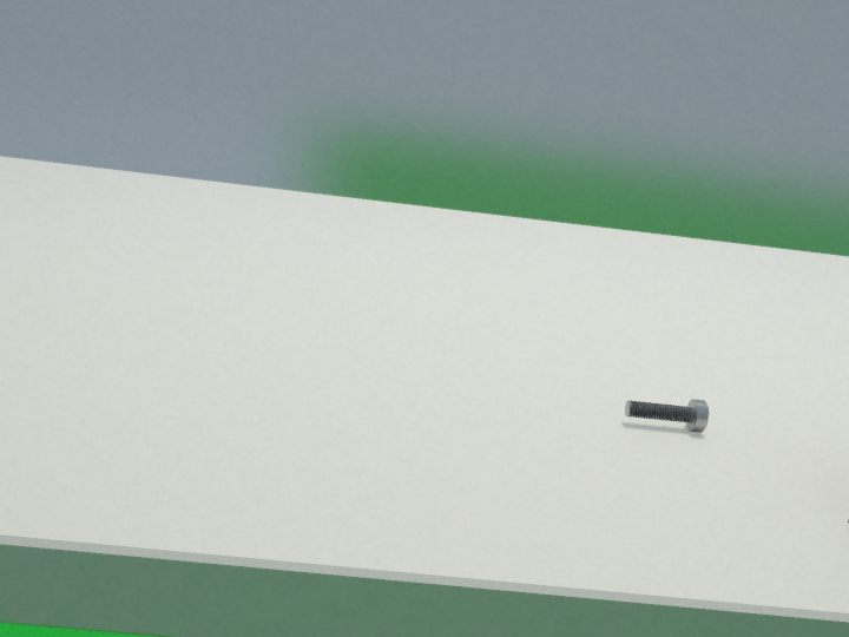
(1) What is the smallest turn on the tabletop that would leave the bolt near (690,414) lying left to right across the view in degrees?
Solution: 3 degrees.
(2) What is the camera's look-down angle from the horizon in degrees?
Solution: 15 degrees.
